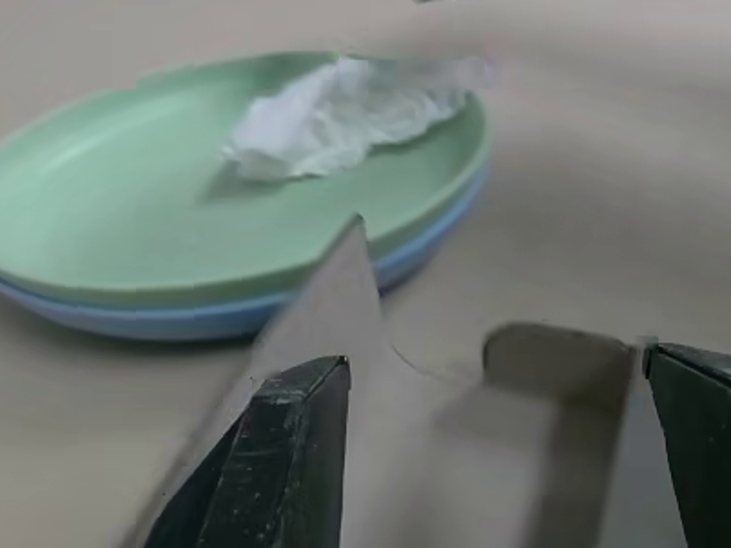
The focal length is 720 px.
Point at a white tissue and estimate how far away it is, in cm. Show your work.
Pixel: (350, 106)
Edge pixels: (235, 163), (459, 59)
Span in pixels = sqrt((459 - 235)^2 + (163 - 59)^2) = 247 px
Actual span ≈ 10.5 cm
Distance = focal length * actual span / span in pixels = 720 * 10.5 / 247 = 30.6 cm
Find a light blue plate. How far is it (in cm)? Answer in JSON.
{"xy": [238, 318], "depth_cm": 21.0}
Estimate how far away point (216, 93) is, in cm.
34.6
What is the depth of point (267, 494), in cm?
6.7
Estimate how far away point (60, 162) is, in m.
0.298
